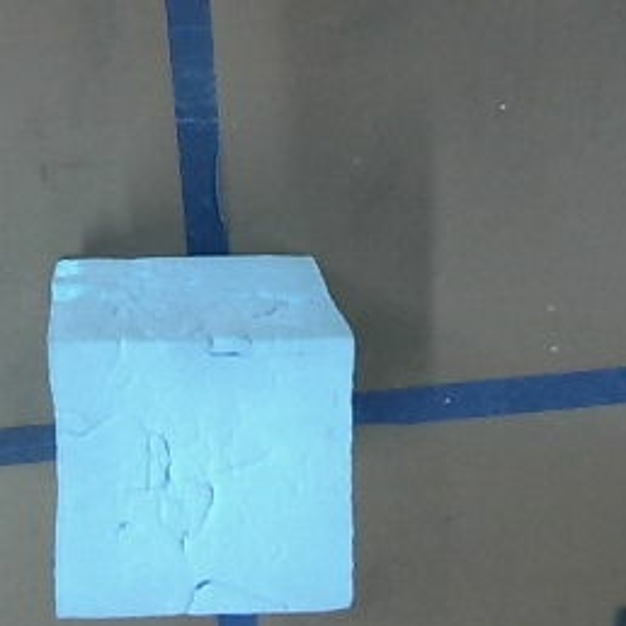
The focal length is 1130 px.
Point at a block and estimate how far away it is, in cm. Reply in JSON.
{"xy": [200, 367], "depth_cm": 21.6}
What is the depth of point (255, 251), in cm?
27.0
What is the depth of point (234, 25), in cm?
25.5
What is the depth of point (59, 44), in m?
0.255
